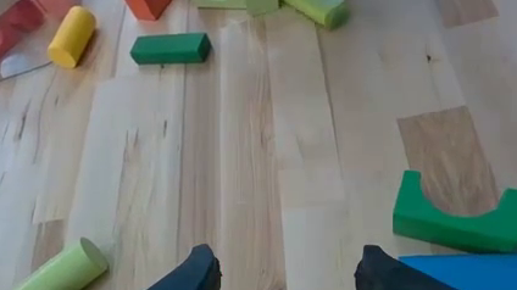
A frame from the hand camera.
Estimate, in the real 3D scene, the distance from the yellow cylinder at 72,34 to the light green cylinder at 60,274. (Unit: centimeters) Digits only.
26.5
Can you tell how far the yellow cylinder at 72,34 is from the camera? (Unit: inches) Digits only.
15.9
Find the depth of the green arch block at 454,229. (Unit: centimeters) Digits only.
20.5
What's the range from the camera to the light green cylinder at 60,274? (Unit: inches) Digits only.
10.5
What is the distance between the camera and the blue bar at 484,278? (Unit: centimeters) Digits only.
20.1
